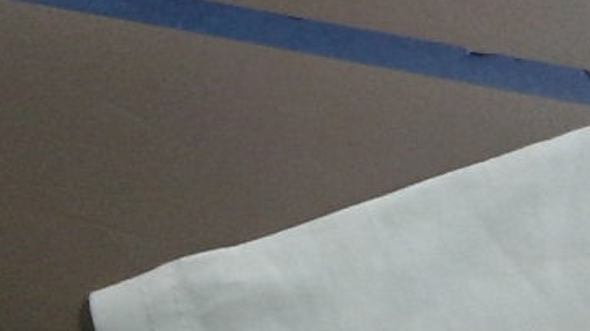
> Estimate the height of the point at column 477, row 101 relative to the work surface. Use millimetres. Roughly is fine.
0
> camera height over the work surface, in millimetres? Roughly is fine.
173
